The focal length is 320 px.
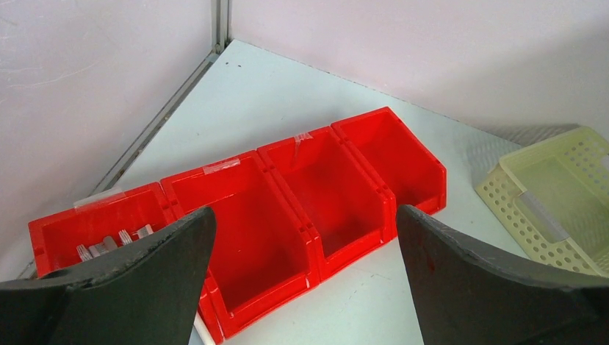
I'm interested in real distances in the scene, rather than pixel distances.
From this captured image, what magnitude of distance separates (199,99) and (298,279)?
35.6cm

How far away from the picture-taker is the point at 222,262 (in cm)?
39.1

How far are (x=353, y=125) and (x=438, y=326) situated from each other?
0.406 m

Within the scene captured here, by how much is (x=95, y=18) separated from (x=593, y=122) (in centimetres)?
84.6

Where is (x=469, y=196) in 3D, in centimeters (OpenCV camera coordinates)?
(28.9, 4.3, 55.0)

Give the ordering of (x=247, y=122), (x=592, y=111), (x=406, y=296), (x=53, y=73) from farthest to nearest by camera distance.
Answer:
(x=592, y=111)
(x=247, y=122)
(x=406, y=296)
(x=53, y=73)

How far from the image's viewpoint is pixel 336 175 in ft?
1.545

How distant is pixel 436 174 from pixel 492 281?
0.428 m

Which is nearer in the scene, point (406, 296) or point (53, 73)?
point (53, 73)

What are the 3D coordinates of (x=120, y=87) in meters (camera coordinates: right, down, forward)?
(-0.257, -0.119, 0.440)

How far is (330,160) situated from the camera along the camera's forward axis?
47.2 cm

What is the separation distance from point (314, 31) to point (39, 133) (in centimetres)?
47.7

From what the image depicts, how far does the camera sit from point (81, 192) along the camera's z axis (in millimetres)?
437

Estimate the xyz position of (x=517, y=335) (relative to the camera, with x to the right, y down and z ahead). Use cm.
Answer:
(4.3, 3.3, 6.3)

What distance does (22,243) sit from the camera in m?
0.369

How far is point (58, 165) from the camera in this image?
15.00 inches

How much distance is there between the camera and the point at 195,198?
0.402 meters

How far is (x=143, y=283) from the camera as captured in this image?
3.39 inches

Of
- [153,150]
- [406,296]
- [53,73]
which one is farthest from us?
[153,150]

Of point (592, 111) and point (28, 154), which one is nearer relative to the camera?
point (28, 154)

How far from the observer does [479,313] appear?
76mm

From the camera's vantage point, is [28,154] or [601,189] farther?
[601,189]

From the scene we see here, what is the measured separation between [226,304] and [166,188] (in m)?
0.149
